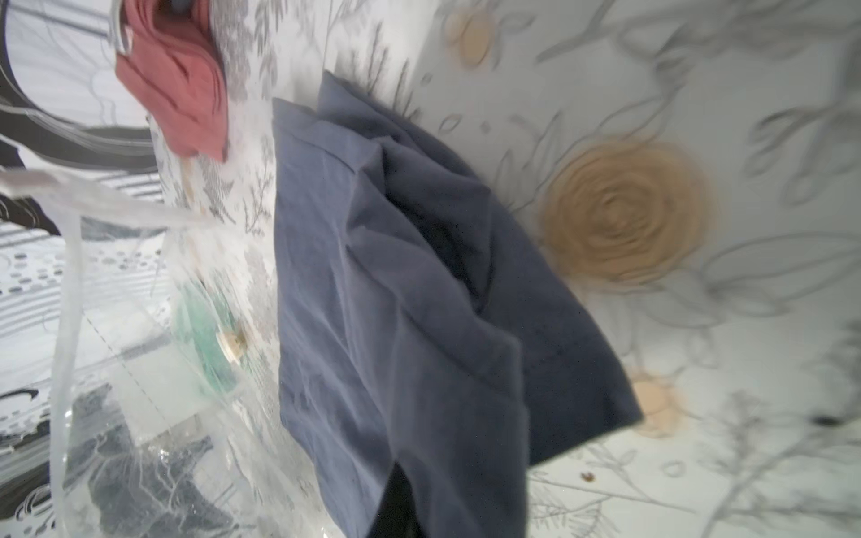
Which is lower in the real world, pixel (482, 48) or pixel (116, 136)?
Pixel (482, 48).

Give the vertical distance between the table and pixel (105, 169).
48 millimeters.

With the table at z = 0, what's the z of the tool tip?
46 millimeters.

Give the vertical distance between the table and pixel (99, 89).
32 millimeters.

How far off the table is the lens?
98 millimeters.

